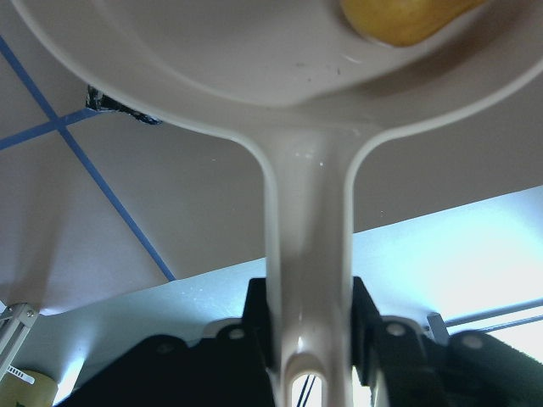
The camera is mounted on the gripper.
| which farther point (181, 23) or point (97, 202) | point (97, 202) |
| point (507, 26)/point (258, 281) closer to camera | point (258, 281) |
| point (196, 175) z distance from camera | 42.6 centimeters |
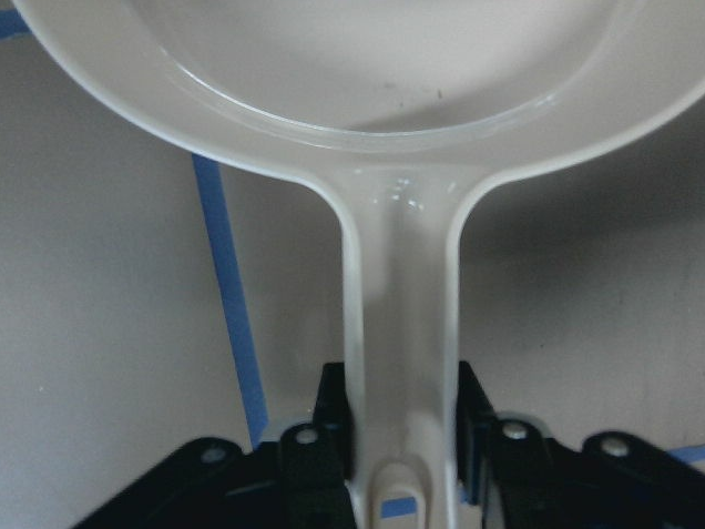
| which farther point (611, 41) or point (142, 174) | point (142, 174) |
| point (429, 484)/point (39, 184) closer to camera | point (429, 484) |
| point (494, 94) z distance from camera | 19.3 centimeters |
